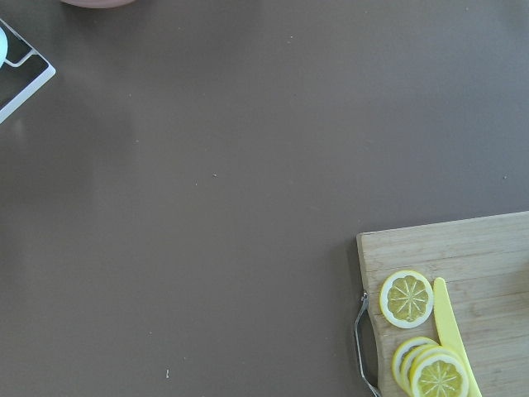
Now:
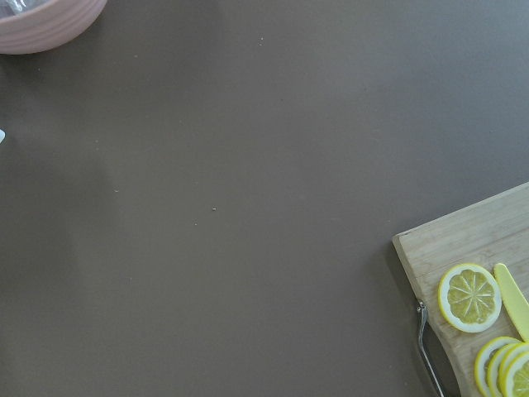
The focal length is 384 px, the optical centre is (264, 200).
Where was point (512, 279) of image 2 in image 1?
[446, 293]
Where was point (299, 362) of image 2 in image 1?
[253, 315]
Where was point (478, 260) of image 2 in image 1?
[423, 270]
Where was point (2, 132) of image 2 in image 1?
[54, 69]
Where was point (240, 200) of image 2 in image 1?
[237, 173]
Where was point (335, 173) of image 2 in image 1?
[323, 169]
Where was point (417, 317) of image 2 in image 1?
[359, 304]
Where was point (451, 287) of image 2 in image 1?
[393, 286]
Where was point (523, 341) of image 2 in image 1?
[440, 344]
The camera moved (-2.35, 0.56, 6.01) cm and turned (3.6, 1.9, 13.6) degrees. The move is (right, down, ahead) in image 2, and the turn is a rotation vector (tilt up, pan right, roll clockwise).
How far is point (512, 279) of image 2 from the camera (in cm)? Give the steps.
Match in image 1: (446, 293)
Lens distortion: small
Corrected for the turn = (446, 293) rotated by (-3.6, -1.9, -13.6) degrees = (453, 273)
Shift in x = 453 − 512 = -59 px
Pixels from centre = 453 − 264 = 189 px
Depth = (focal length × move right − pixels from centre × move ahead) / shift = (384 × (-2.35) − 189 × 6.01) / (-59) = (-902.4 − 1135.89) / (-59) = -2038.29 / (-59) = 34.5 cm
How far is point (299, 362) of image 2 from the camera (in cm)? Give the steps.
Match in image 1: (253, 315)
Lens distortion: small
Corrected for the turn = (253, 315) rotated by (-3.6, -1.9, -13.6) degrees = (271, 343)
Shift in x = 271 − 299 = -28 px
Pixels from centre = 271 − 264 = 7 px
Depth = (focal length × move right − pixels from centre × move ahead) / shift = (384 × (-2.35) − 7 × 6.01) / (-28) = (-902.4 − 42.07) / (-28) = -944.47 / (-28) = 33.7 cm
